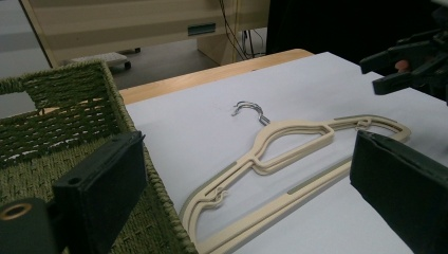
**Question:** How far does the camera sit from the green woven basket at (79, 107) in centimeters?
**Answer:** About 31.7 cm from the camera.

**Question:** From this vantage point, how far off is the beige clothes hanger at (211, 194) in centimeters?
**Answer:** I'd say 28.8 cm.

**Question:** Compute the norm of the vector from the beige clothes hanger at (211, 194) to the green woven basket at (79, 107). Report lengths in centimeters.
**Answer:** 21.8 cm or so.

